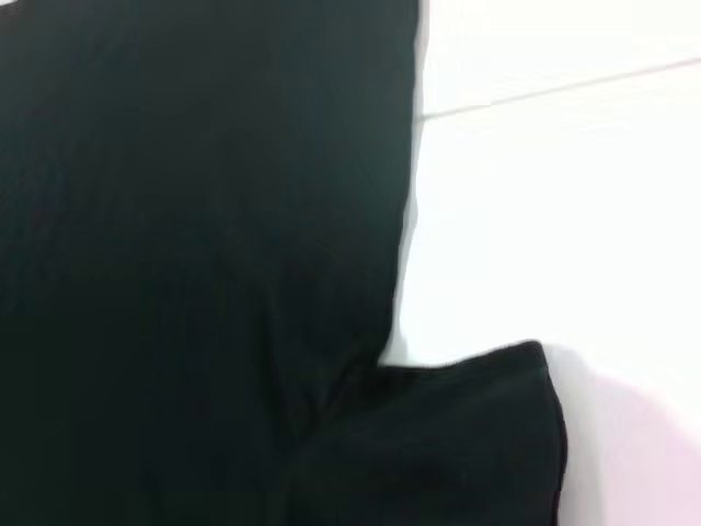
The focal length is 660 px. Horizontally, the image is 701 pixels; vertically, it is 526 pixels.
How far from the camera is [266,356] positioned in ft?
1.035

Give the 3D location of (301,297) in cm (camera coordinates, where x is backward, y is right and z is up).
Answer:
(-32.7, -2.8, -1.6)

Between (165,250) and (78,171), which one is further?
(78,171)

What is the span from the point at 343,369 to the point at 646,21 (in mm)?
240

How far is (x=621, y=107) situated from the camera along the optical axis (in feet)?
1.069

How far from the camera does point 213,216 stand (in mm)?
383

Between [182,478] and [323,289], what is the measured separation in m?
0.107

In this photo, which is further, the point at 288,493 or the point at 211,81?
the point at 211,81

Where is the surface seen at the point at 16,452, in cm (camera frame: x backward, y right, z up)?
(-33.8, -17.2, -9.5)

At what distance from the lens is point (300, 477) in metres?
0.279

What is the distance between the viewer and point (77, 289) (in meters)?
0.390

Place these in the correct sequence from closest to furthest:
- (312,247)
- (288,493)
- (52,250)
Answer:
(288,493)
(312,247)
(52,250)

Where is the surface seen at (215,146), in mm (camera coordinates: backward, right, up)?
(-418, -89, 74)

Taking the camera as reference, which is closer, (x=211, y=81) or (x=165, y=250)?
(x=165, y=250)

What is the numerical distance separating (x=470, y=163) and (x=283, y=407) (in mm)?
153

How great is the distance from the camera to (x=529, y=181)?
0.322 meters

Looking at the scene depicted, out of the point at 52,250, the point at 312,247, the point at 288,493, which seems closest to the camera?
the point at 288,493

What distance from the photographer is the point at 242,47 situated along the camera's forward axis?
46.3 cm

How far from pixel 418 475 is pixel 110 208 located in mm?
266

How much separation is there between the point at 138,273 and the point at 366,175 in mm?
142

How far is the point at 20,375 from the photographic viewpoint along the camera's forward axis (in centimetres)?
36.7

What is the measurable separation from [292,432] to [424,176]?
0.479 feet

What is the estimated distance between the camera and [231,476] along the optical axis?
0.289 m
